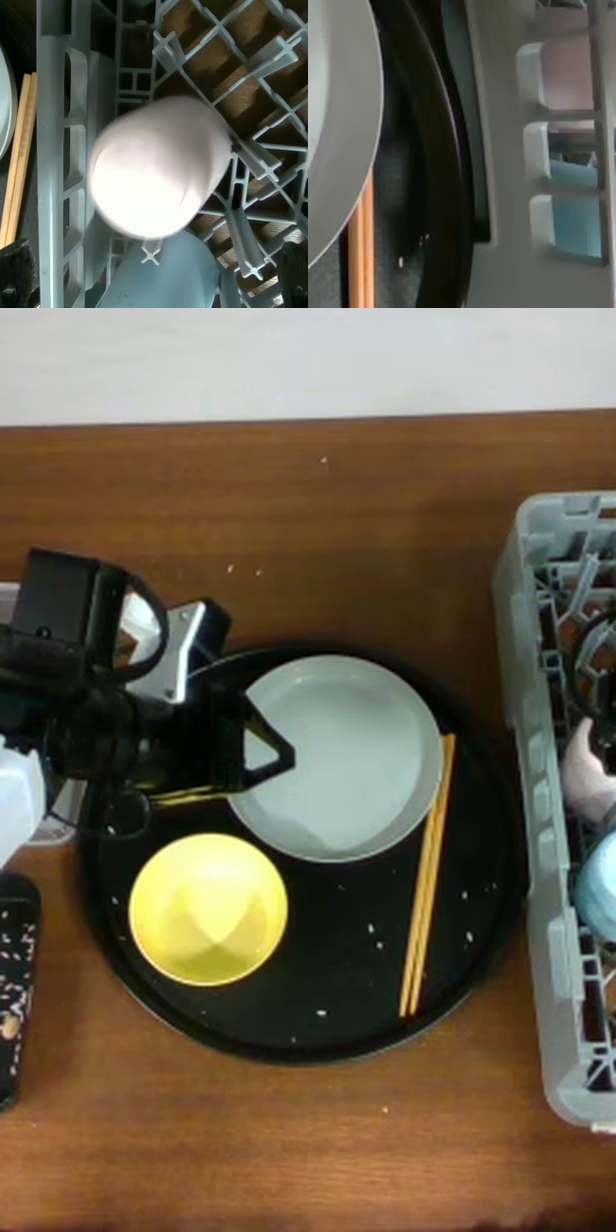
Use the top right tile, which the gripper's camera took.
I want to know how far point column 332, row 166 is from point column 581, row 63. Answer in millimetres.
The distance is about 132 millimetres.
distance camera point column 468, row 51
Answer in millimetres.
It's roughly 314 millimetres from the lens.
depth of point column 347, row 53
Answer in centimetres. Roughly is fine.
It's roughly 26 centimetres from the lens.
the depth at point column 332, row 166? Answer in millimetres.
Close to 262 millimetres.
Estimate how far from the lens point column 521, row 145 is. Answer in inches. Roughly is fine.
Maybe 12 inches.
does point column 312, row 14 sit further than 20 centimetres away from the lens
Yes.
